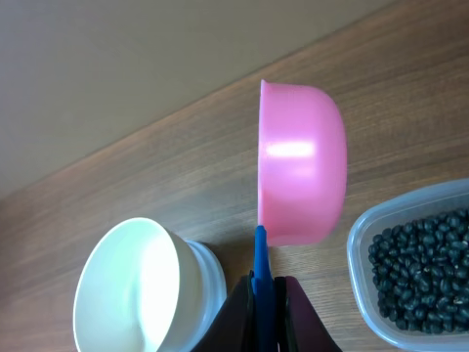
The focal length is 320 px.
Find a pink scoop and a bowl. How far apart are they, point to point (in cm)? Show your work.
Pink scoop: pixel (302, 152), depth ≈ 10.8 cm
Bowl: pixel (151, 292), depth ≈ 41.1 cm
Gap in the image plane ≈ 23.0 cm
Depth gap = 41.1 - 10.8 = 30.3 cm
Total distance = sqrt(gap in the image plane^2 + depth gap^2) = sqrt(23.0^2 + 30.3^2) = 38.0 cm
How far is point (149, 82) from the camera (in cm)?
51.5
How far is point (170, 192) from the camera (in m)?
0.517
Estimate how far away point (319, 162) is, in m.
0.110
